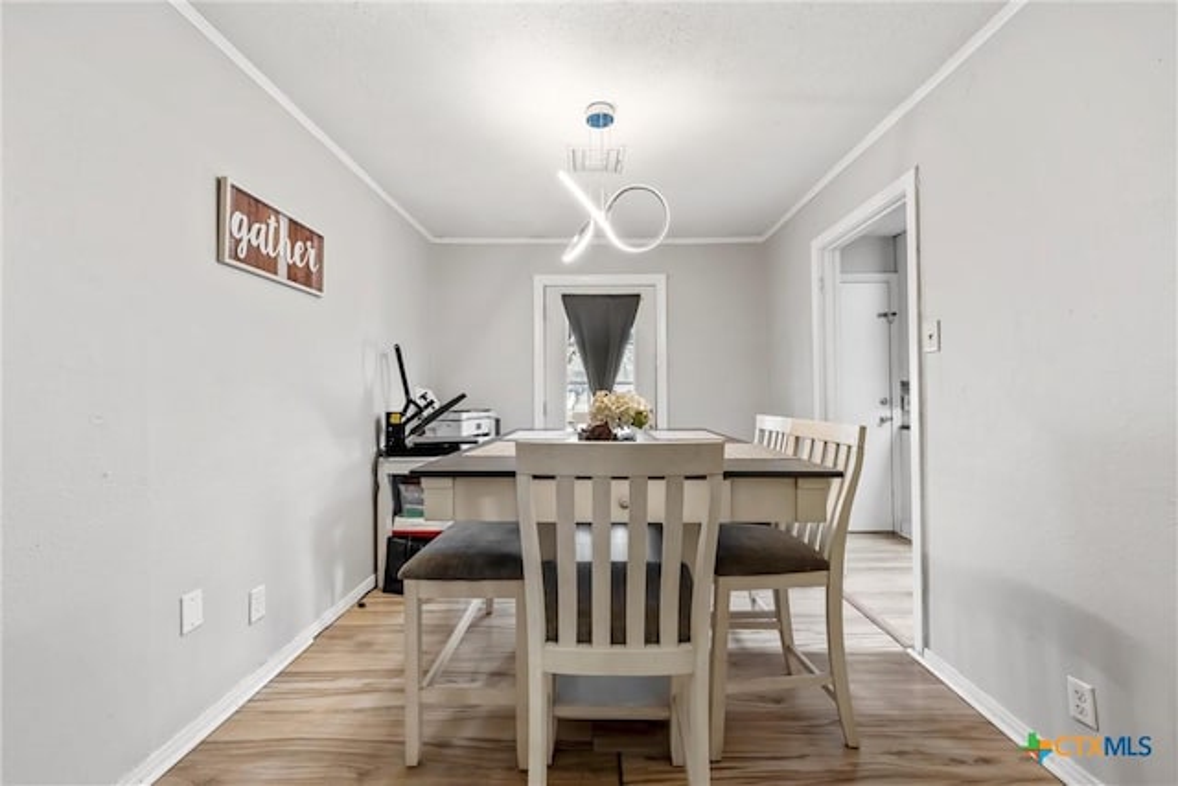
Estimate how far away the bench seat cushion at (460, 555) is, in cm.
153.4
